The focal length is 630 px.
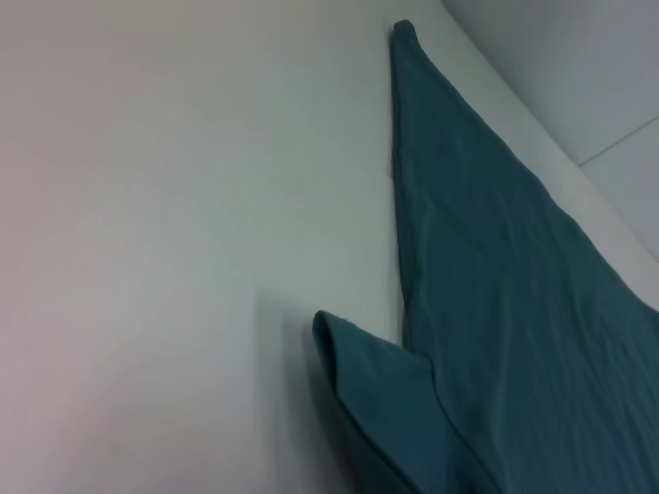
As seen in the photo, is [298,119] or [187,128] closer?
[187,128]

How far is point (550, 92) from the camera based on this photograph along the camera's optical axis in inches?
36.14

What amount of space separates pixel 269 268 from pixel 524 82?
2.535ft

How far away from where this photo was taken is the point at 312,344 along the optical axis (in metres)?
0.248

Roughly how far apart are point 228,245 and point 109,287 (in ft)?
0.197

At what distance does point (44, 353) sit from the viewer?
0.165m

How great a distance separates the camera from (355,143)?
390mm

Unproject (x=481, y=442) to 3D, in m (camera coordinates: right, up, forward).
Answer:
(0.073, -0.088, 0.291)

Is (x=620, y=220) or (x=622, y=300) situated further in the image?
(x=620, y=220)

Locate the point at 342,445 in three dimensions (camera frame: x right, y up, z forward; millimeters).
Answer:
(7, -71, 231)

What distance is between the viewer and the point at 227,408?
7.74 inches

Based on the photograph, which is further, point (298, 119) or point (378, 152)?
point (378, 152)

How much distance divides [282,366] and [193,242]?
0.056 metres

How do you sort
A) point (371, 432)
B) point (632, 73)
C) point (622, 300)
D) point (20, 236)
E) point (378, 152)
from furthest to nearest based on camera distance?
point (632, 73), point (622, 300), point (378, 152), point (371, 432), point (20, 236)

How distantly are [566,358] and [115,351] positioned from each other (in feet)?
1.216

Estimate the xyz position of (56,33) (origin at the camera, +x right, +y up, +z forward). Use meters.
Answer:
(-0.098, 0.080, 0.233)

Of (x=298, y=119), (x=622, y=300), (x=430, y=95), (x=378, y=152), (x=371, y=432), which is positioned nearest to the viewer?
(x=371, y=432)

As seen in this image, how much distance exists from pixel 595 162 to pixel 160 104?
0.877 metres

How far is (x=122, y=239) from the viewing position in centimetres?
20.4

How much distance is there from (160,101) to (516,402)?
24.7cm

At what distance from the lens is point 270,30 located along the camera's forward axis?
0.384 metres

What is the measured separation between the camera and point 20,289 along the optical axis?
6.71 inches

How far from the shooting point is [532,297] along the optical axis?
477mm
